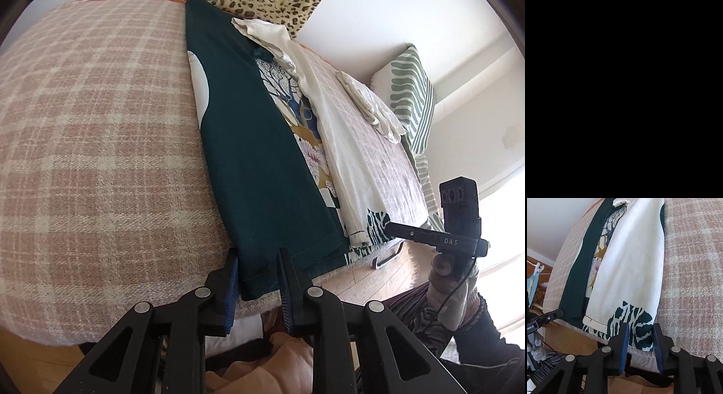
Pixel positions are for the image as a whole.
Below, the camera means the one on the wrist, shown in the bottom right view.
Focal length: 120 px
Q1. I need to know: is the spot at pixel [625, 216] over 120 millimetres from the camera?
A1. yes

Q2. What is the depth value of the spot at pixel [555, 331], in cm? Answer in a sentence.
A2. Looking through the camera, the spot at pixel [555, 331] is about 137.4 centimetres away.

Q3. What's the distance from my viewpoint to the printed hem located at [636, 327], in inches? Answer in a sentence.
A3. From the lens, the printed hem located at [636, 327] is about 4.8 inches away.

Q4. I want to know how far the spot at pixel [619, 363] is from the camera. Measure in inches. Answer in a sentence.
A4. The estimated depth of the spot at pixel [619, 363] from the camera is 2.6 inches.

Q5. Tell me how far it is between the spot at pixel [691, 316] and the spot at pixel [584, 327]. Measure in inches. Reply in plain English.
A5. Straight-line distance, the spot at pixel [691, 316] to the spot at pixel [584, 327]: 6.5 inches.

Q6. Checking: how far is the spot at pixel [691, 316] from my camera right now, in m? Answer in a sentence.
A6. The camera sees the spot at pixel [691, 316] at a depth of 0.097 metres.

